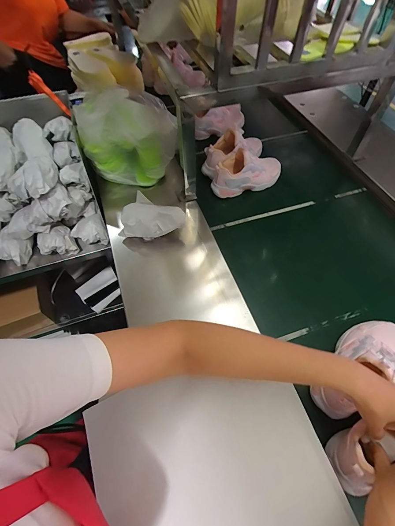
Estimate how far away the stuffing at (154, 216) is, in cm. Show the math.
Edge pixels: (120, 216), (185, 216)
True size across the view ≈ 15.3 cm
Apparent size = 185 − 120 = 65 px
Focal length ≈ 270 px
Depth = focal length × true size ÷ apparent size = 270 × 15.3 ÷ 65 = 63.6 cm
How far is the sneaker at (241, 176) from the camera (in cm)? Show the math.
Edge pixels: (211, 183), (281, 166)
True size across the view ≈ 20.6 cm
Apparent size = √((281 − 211)² + (183 − 166)²) = 72 px
Depth = focal length × true size ÷ apparent size = 270 × 20.6 ÷ 72 = 77.2 cm
